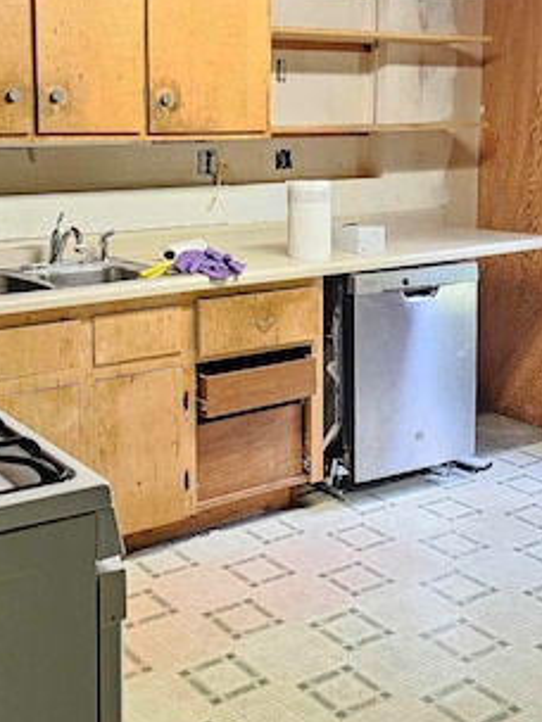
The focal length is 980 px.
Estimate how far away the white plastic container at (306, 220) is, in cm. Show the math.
Edges: (309, 180), (309, 261)
True size ≈ 29.4 cm
Size in pixels = 261 − 180 = 81 px
Depth = focal length × true size / size in pixels = 980 × 29.4 / 81 = 355.7 cm
